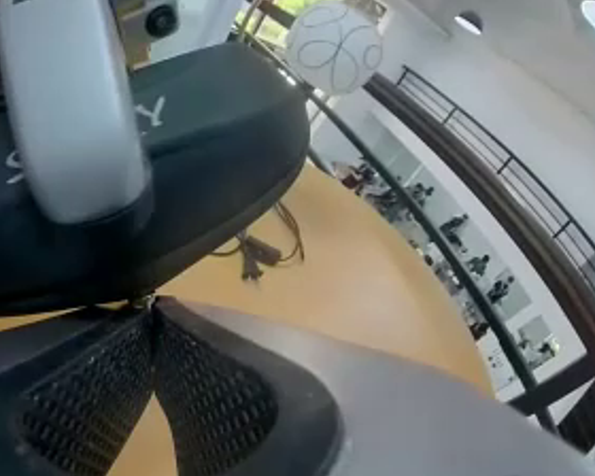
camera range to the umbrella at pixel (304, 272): Umbrella not found.
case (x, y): (194, 164)
